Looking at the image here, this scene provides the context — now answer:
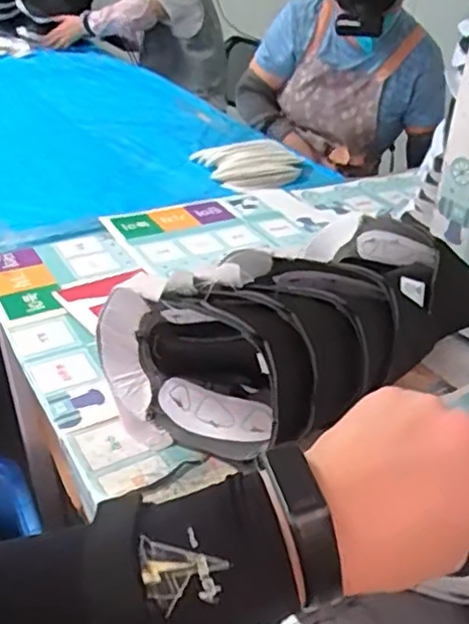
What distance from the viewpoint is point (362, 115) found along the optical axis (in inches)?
65.72

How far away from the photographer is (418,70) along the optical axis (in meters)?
1.643

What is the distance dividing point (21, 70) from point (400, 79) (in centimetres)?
133.7

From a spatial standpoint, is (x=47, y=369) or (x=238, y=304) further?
(x=47, y=369)

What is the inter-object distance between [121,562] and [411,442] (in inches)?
5.21

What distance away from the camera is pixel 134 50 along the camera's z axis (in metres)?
2.543

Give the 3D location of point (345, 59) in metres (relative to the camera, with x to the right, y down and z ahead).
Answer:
(0.286, -0.643, 1.629)

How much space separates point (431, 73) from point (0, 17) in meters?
1.766

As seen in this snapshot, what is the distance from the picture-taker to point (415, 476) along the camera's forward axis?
0.262 m

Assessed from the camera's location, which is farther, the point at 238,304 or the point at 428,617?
the point at 238,304

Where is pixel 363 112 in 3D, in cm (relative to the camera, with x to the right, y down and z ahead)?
(34.1, -52.4, 166.6)

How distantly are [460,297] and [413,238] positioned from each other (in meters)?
0.111

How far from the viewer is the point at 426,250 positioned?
0.819 m

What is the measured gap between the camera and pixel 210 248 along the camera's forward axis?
1092 mm

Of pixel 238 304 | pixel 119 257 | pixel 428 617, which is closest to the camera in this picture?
pixel 428 617

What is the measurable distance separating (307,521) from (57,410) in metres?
0.547

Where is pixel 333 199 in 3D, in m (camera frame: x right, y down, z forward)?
(0.206, -0.232, 1.308)

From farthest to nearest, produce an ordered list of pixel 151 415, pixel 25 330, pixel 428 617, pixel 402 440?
pixel 25 330
pixel 151 415
pixel 428 617
pixel 402 440

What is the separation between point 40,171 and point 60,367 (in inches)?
29.18

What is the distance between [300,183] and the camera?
137.8 cm

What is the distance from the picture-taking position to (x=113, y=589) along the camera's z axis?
25.8 cm

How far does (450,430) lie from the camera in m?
0.270
